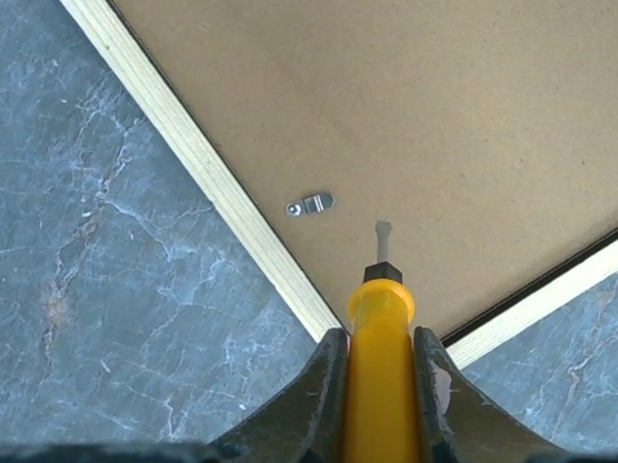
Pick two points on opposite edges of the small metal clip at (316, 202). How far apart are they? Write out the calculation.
Actual size ≈ 2.3 cm
Edges: (286, 211), (333, 198)
Size in the image = √((333 - 286)² + (211 - 198)²) = 49 px
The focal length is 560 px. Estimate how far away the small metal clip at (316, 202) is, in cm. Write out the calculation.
Distance from the camera = focal length · actual size / size in the image = 560 · 2.3 / 49 = 26.3 cm
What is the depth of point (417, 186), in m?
0.27
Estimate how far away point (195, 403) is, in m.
0.30
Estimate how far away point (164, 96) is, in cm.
23.2
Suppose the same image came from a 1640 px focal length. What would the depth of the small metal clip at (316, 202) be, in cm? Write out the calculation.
Distance from the camera = focal length · actual size / size in the image = 1640 · 2.3 / 49 = 77.0 cm
